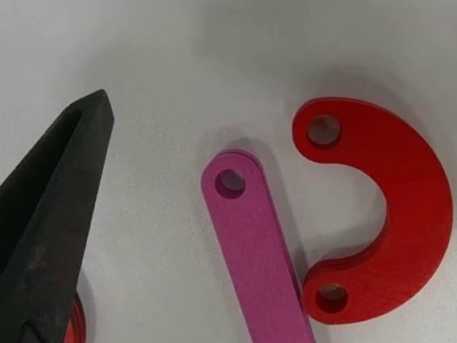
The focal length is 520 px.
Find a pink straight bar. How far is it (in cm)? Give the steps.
Position in the image: (236, 196)
Opposite edges: (236, 294), (295, 276)
Size in pixels = sqrt((295 - 236)^2 + (294 - 276)^2) = 62 px
Actual size ≈ 1.9 cm
Distance from the camera = focal length * actual size / size in pixels = 520 * 1.9 / 62 = 15.9 cm
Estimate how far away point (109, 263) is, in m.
0.167
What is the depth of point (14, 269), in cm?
7.5
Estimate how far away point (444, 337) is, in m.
0.162
